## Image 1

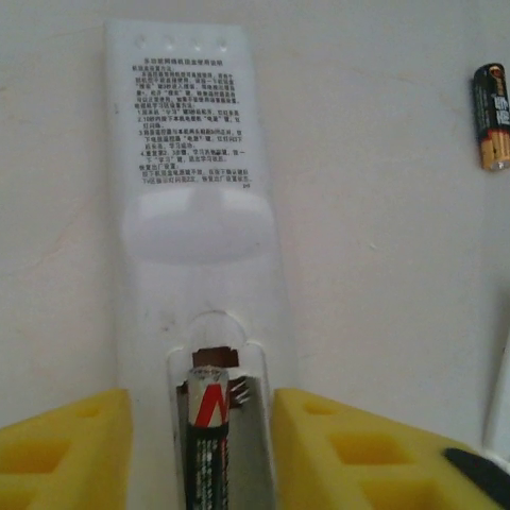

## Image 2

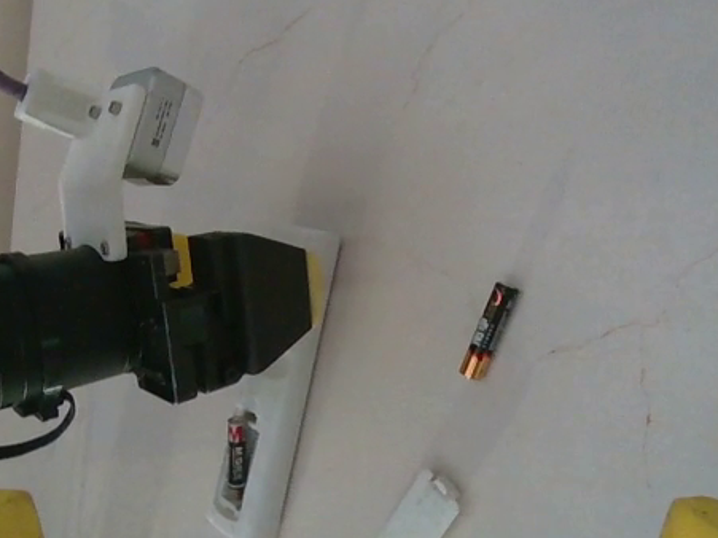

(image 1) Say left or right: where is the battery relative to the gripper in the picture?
right
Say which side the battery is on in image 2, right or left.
right
